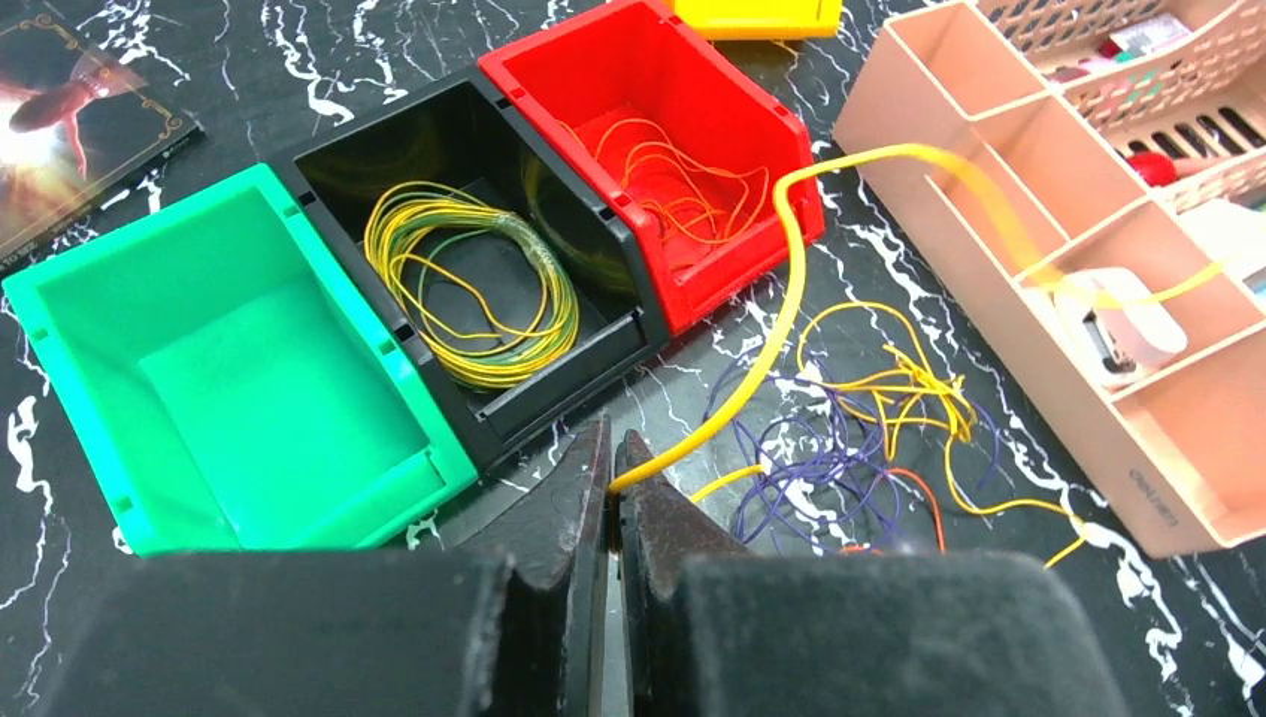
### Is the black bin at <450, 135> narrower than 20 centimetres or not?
yes

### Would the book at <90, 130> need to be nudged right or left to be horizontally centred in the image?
right

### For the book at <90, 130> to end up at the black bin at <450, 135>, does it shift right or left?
right

